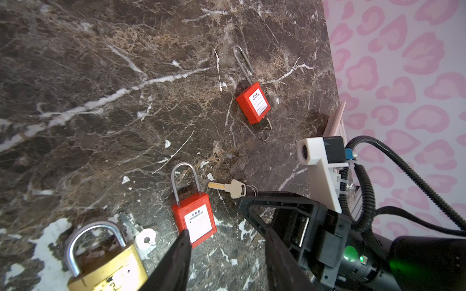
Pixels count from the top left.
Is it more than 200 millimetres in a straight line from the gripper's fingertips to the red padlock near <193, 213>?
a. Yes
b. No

b. No

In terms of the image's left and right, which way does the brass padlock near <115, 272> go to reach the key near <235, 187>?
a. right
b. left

a. right

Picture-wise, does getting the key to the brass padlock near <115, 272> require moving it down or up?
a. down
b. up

a. down

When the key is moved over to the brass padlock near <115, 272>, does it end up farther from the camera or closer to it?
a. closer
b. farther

a. closer

